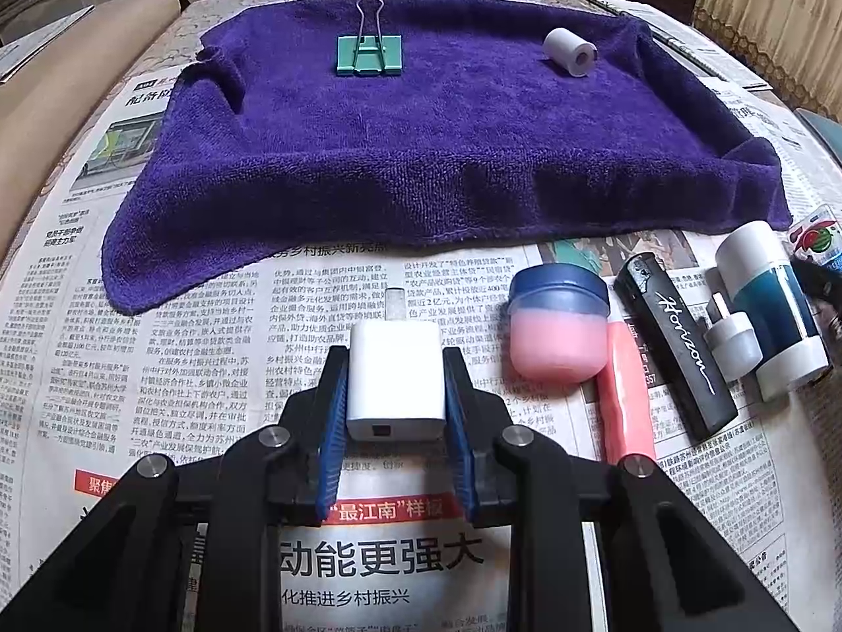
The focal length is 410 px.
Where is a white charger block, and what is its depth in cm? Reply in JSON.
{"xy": [397, 383], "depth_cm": 10.0}
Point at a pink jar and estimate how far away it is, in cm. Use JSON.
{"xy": [559, 327], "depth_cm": 11.6}
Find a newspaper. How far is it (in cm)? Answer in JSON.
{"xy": [136, 393], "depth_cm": 11.9}
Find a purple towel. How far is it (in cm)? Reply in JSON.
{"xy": [433, 129], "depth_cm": 20.2}
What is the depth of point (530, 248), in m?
0.160
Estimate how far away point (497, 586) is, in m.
0.085
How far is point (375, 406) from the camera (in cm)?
9.5
